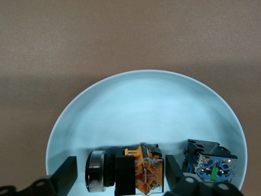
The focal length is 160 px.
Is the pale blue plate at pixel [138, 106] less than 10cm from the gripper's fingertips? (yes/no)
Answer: yes
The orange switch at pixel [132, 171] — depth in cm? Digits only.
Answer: 13.1
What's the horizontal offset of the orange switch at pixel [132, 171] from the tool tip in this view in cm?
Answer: right by 1.1
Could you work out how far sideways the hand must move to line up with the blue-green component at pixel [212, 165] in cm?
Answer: right by 7.9
